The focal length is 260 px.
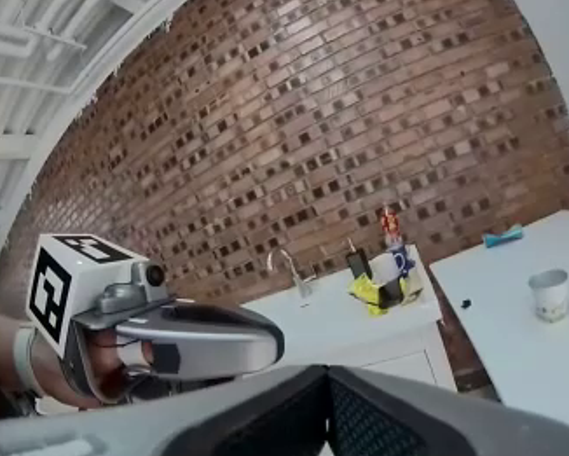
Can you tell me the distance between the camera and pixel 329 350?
2.204ft

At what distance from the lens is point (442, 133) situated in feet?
2.913

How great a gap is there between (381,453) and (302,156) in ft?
3.653

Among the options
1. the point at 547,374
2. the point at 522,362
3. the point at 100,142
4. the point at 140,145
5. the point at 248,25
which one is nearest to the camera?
the point at 547,374

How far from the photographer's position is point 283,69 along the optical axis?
1.075m

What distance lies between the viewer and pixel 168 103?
132.3 centimetres

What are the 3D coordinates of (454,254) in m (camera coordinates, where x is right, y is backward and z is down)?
(0.691, -0.943, 0.108)

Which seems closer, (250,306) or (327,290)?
(327,290)

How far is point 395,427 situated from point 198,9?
172.8 cm

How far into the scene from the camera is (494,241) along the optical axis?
0.738 meters

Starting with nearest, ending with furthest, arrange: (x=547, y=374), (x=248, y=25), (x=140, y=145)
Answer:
(x=547, y=374) < (x=248, y=25) < (x=140, y=145)

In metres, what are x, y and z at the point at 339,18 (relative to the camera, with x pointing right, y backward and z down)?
(0.205, -0.951, -0.902)

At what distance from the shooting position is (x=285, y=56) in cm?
106.4

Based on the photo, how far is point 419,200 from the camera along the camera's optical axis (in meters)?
0.964

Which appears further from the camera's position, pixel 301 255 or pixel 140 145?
pixel 140 145

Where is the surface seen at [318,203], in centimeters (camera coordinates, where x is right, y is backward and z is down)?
(14.3, -112.0, -10.4)

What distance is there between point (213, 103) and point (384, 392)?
137.2cm

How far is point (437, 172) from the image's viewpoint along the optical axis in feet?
3.020

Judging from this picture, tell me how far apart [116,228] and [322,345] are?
155.3 centimetres

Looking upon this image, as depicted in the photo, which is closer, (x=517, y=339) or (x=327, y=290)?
(x=517, y=339)

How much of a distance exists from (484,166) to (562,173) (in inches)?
14.36

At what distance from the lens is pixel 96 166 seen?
5.297 feet

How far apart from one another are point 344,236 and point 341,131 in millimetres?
440
